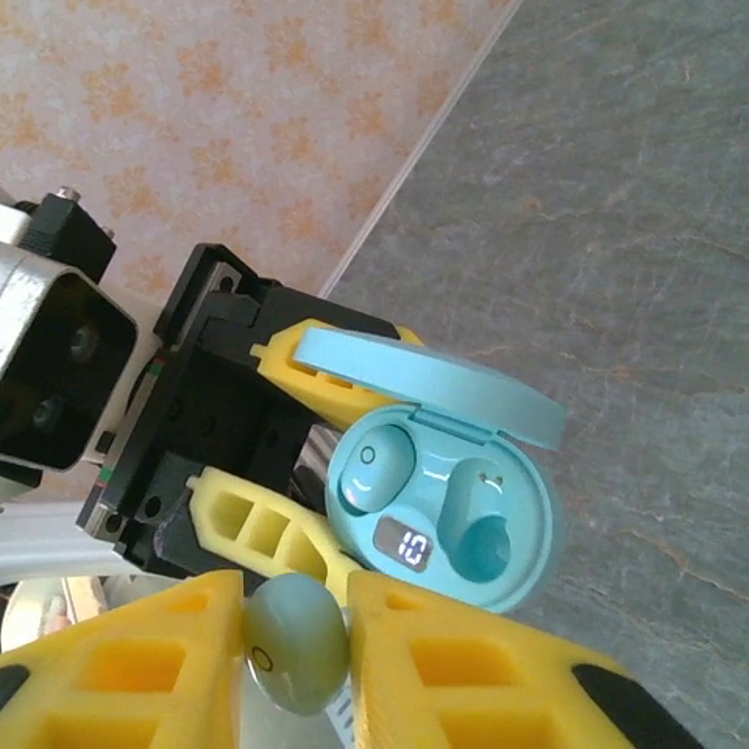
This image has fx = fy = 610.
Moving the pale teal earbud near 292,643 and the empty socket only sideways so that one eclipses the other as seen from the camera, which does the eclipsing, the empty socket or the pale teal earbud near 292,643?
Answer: the pale teal earbud
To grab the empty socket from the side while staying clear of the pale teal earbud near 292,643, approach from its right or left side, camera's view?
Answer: right
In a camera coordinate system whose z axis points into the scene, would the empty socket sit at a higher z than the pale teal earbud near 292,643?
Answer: yes
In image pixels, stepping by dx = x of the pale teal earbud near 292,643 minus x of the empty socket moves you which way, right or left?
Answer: left
